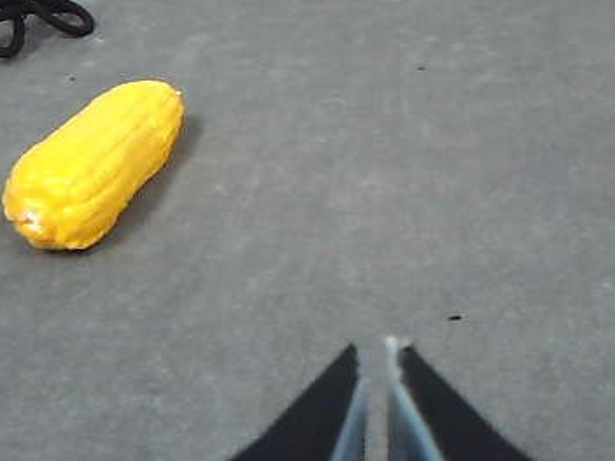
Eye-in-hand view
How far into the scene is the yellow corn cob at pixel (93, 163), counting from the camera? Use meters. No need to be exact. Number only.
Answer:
0.35
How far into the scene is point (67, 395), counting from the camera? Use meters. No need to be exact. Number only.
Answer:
0.29
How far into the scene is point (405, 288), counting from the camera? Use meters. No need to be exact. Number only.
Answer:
0.32
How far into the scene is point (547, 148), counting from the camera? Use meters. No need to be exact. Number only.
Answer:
0.41
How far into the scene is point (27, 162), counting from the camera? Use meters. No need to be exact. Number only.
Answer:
0.35
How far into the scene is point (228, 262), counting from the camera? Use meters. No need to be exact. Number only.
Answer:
0.35
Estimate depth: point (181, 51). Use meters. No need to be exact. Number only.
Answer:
0.54
